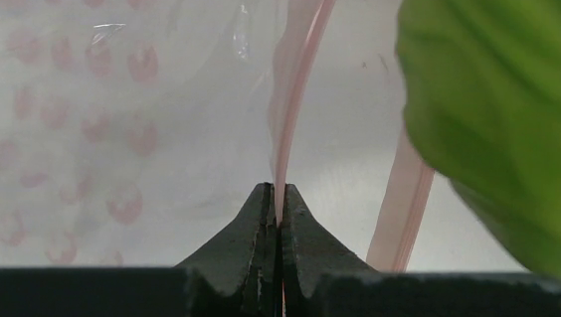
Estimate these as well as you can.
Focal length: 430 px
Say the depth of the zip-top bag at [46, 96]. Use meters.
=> 0.313 meters
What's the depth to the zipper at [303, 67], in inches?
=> 13.2 inches
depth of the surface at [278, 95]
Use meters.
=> 0.335 meters
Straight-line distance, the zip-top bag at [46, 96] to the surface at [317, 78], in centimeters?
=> 20.3 centimeters
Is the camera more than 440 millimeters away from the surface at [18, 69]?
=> Nope
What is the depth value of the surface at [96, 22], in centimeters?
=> 31.8 centimeters
